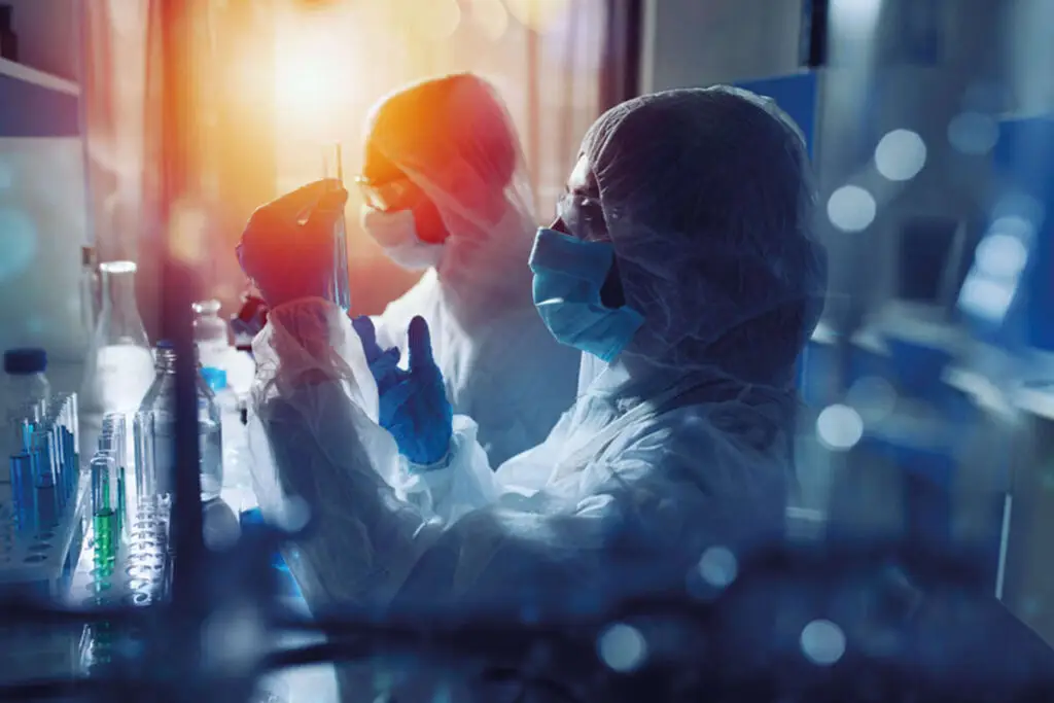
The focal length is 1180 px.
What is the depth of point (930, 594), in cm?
75.5
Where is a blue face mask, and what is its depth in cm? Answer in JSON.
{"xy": [578, 294], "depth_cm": 116.5}
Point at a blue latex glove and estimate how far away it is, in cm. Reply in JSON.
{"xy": [410, 394], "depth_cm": 132.7}
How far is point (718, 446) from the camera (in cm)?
104.2
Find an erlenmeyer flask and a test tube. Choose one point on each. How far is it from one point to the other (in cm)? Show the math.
Erlenmeyer flask: at (118, 346), depth ≈ 155.0 cm
Test tube: at (340, 237), depth ≈ 124.7 cm
Gap in the image plane ≈ 35.8 cm
Depth gap = 155.0 − 124.7 = 30.3 cm
Total distance = √(gap in the image plane² + depth gap²) = √(35.8² + 30.3²) = 46.9 cm
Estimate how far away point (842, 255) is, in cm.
206.2
